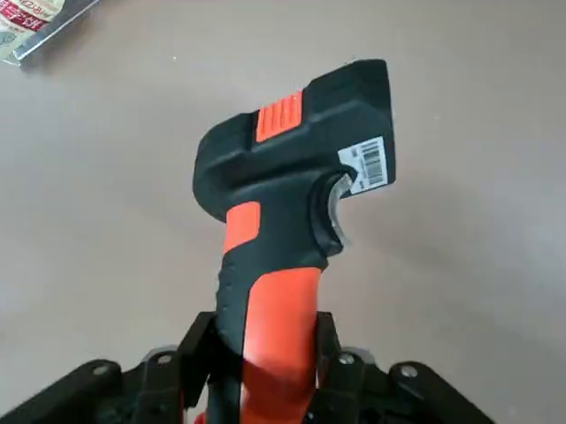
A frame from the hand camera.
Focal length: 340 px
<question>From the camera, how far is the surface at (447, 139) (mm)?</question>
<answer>approximately 368 mm</answer>
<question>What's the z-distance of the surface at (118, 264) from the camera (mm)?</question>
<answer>approximately 510 mm</answer>
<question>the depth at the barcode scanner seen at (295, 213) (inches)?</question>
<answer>approximately 5.8 in</answer>
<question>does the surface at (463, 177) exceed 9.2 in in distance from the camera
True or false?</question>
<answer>true</answer>
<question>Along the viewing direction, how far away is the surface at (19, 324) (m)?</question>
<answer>approximately 0.581 m</answer>
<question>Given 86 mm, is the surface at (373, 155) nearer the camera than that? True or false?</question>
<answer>false</answer>
